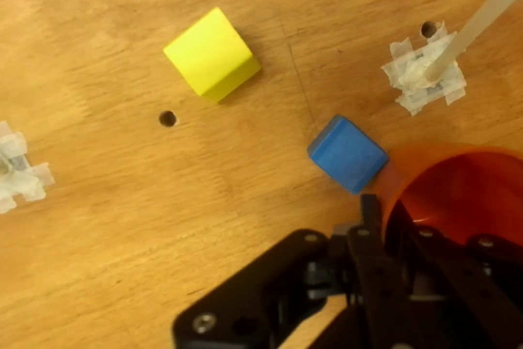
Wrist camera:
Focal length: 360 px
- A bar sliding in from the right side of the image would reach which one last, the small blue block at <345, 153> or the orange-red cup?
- The small blue block
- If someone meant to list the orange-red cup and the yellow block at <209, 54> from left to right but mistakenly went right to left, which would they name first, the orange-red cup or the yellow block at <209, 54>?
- The orange-red cup
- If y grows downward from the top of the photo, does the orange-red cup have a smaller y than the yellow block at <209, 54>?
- No
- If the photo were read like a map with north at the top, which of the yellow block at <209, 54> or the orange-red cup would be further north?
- The yellow block
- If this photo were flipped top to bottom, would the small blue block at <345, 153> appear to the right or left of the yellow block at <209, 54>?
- Right
